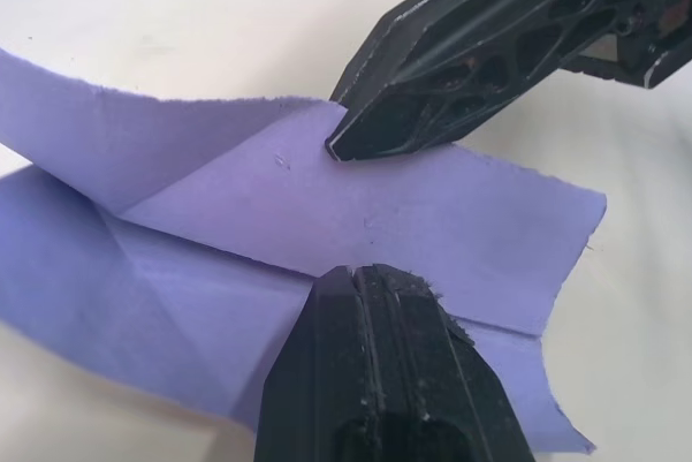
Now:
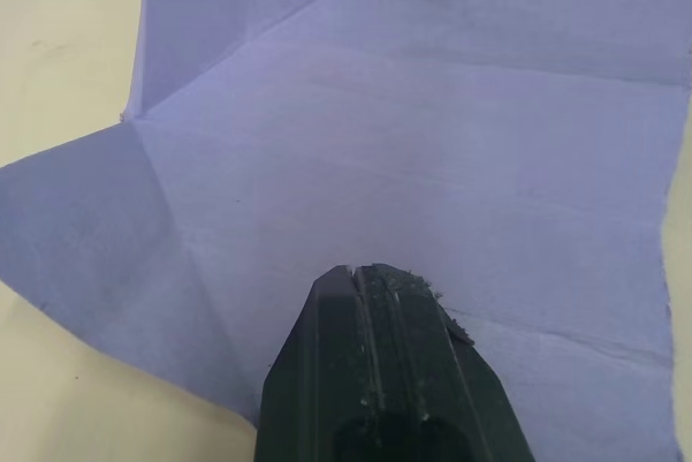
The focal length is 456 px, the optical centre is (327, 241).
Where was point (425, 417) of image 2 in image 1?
on the gripper
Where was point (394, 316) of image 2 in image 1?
on the gripper
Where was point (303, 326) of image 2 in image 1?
on the gripper
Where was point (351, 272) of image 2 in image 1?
on the gripper
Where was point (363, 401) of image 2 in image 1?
on the gripper
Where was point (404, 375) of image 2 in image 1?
on the gripper
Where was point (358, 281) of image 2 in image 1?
on the gripper
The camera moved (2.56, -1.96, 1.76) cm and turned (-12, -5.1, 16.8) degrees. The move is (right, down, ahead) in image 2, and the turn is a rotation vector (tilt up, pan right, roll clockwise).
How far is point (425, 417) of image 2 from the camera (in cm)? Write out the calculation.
In image 1: it moves with the camera, so can't triangulate
Estimated depth ≈ 5.5 cm
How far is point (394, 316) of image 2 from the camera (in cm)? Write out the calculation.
In image 1: it moves with the camera, so can't triangulate
Estimated depth ≈ 6.7 cm
